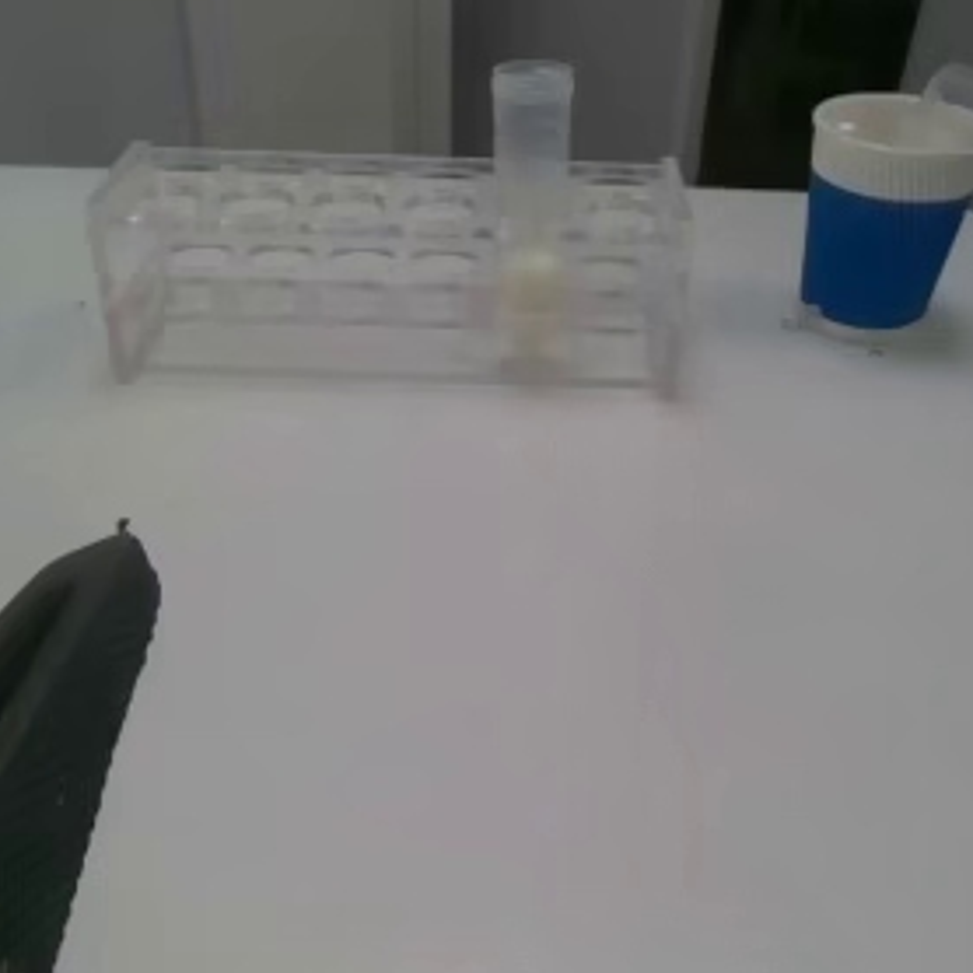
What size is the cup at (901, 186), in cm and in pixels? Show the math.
Actual size ~ 10.1 cm
Edge pixels: (892, 326), (908, 96)
Size in pixels = sqrt((908 - 892)**2 + (326 - 96)**2) = 231 px
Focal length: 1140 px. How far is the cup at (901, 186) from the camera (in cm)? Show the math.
Distance = focal length * actual size / size in pixels = 1140 * 10.1 / 231 = 49.8 cm
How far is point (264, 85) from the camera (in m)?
1.230
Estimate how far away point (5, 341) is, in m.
0.505
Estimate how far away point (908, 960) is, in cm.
27.9
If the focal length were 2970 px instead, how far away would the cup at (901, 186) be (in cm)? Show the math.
Distance = focal length * actual size / size in pixels = 2970 * 10.1 / 231 = 129.9 cm
